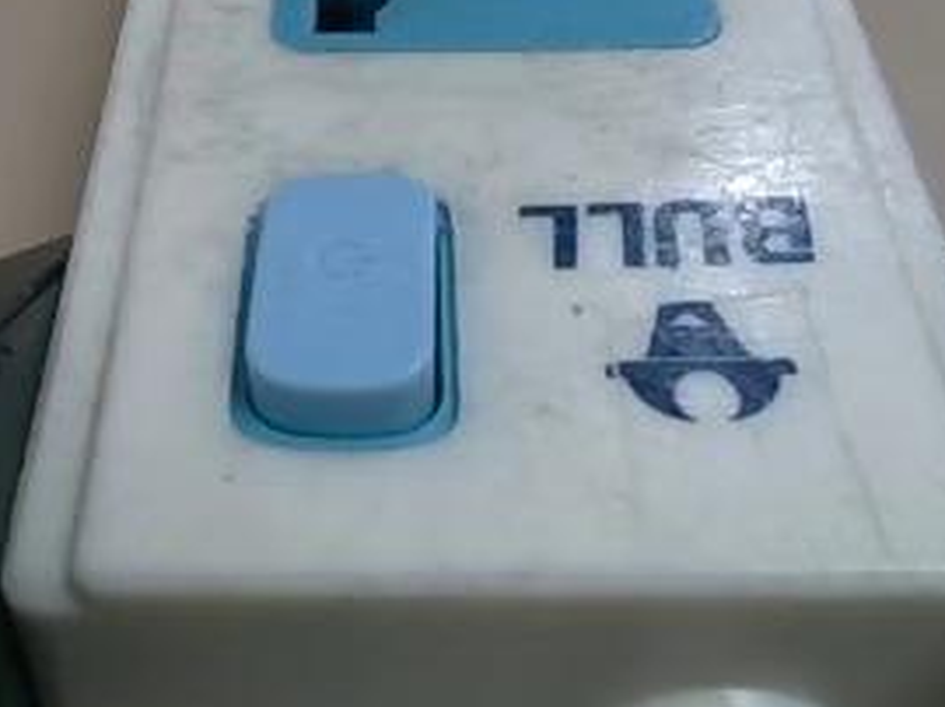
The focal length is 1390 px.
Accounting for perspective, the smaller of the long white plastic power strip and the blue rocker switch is the blue rocker switch.
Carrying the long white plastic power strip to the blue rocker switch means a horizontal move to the left in the frame.
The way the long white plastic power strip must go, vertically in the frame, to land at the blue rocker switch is up.
